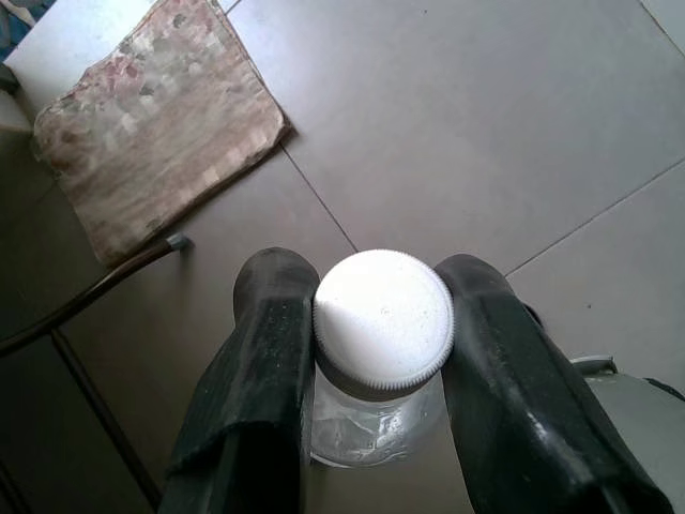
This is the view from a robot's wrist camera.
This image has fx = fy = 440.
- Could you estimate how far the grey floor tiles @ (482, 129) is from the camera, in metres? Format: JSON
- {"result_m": 0.622}
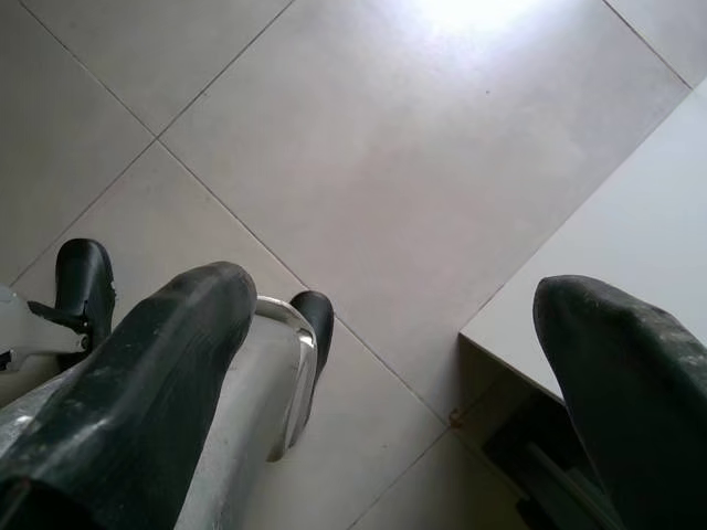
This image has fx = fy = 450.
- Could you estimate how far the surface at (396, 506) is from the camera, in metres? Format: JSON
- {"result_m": 0.650}
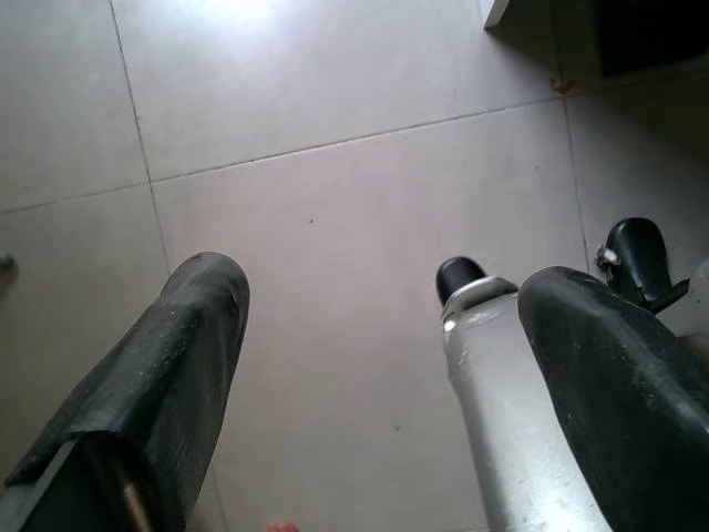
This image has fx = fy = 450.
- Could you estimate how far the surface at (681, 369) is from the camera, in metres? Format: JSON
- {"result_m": 0.060}
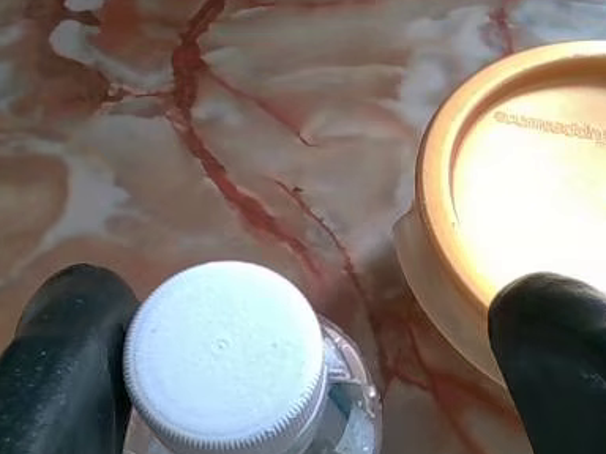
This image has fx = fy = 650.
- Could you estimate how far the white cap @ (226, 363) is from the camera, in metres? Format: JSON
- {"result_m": 0.085}
